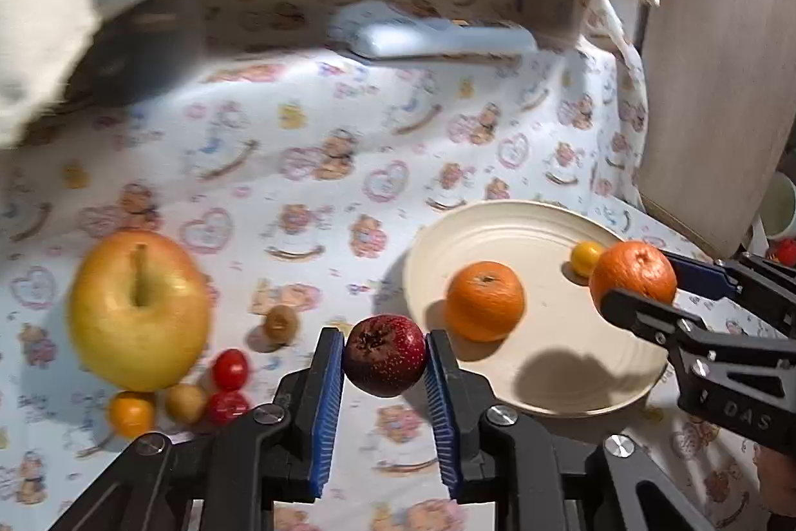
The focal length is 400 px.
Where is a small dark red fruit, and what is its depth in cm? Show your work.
Location: (385, 354)
Edge pixels: (367, 392), (405, 316)
Apparent span = sqrt((405 - 367)^2 + (392 - 316)^2) = 85 px
Real span: about 2.5 cm
Distance = focal length * real span / apparent span = 400 * 2.5 / 85 = 11.8 cm
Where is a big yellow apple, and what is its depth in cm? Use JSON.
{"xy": [140, 310], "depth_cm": 17.0}
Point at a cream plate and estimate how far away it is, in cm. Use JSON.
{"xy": [568, 375], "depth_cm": 21.2}
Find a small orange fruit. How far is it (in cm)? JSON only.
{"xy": [131, 414], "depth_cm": 16.4}
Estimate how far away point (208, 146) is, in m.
0.204
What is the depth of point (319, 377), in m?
0.092
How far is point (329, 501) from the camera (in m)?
0.160
